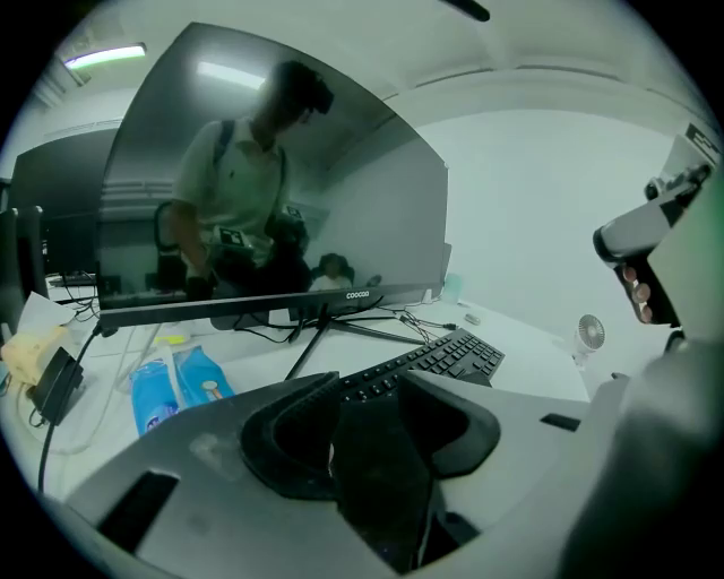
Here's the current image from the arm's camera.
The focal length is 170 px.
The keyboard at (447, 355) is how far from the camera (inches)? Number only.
11.0
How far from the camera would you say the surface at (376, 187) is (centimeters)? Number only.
24.2
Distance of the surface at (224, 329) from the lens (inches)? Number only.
9.7
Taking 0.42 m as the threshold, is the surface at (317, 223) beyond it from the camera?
no
